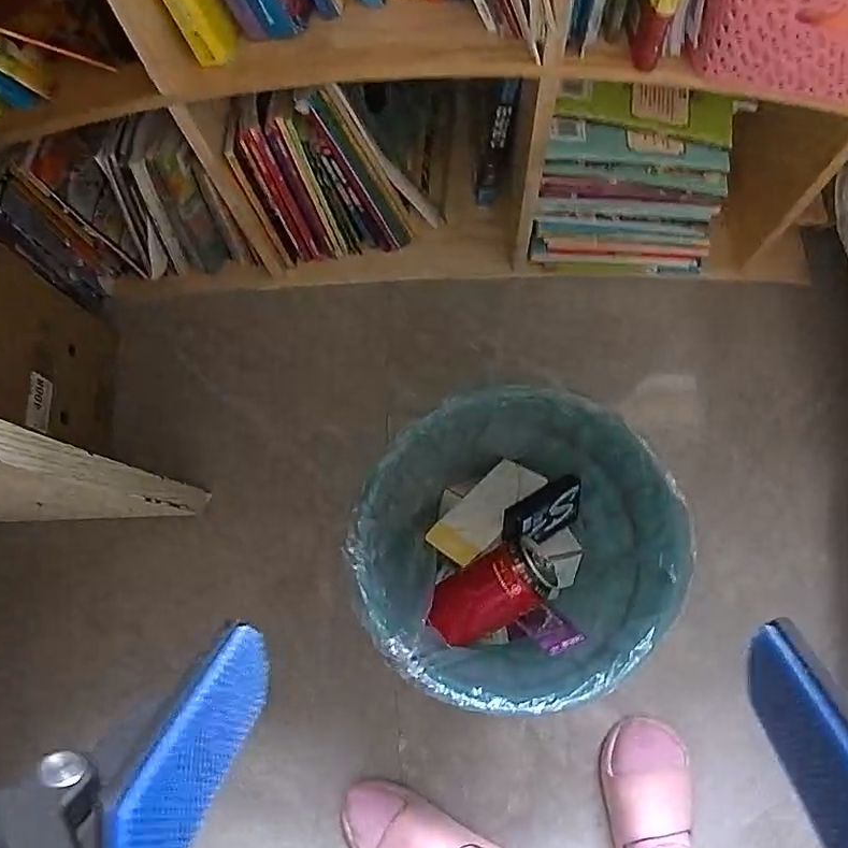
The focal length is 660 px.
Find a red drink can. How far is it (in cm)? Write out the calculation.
Position in the image: (501, 584)
Endpoints: (465, 566), (504, 627)
Apparent span = sqrt((504 - 465)^2 + (627 - 566)^2) = 72 px
True span: about 6.3 cm
Distance from the camera = focal length * true span / apparent span = 660 * 6.3 / 72 = 57.8 cm
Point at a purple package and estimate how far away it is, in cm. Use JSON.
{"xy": [543, 622], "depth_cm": 58.2}
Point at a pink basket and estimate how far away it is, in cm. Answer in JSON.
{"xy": [793, 40], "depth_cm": 37.0}
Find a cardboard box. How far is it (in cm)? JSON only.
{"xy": [41, 370], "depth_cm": 56.0}
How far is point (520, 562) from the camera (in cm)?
57.1
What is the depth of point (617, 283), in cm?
80.7
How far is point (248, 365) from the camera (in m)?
0.755
